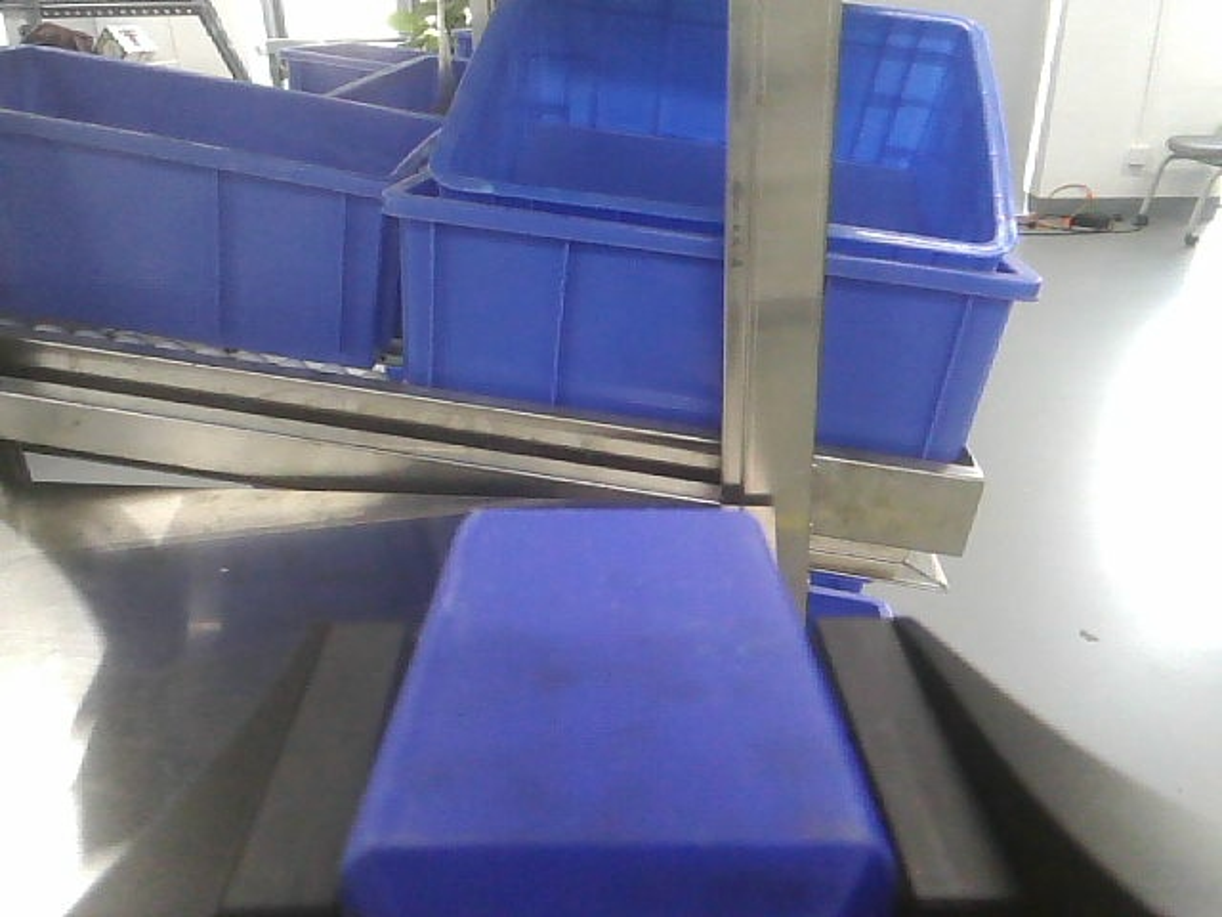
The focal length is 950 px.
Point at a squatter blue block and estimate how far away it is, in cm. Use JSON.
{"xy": [617, 740], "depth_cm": 8.4}
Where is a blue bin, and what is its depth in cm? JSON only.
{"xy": [180, 205], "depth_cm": 73.6}
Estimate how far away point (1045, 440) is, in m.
2.35
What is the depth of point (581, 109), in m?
0.93
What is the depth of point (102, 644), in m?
0.52
